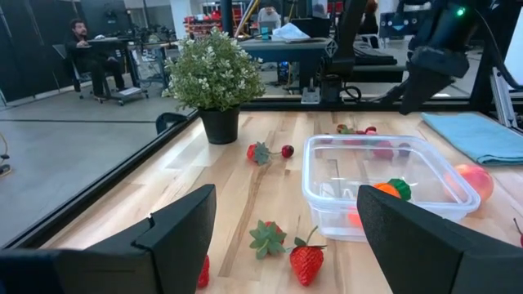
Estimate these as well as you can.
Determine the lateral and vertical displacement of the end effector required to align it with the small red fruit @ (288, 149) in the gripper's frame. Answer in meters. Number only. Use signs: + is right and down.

[0.032, 0.108]

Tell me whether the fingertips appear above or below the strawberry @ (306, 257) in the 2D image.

Above.

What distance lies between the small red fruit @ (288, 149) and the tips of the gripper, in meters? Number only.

0.370

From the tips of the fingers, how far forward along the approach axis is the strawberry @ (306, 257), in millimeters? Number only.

107

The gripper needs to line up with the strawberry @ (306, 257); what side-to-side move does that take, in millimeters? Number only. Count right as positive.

30

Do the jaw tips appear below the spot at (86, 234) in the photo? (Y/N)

N.

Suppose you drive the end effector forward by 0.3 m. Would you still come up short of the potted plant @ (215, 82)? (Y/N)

Y.

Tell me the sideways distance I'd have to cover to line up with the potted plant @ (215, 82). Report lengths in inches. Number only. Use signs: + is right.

-3.8

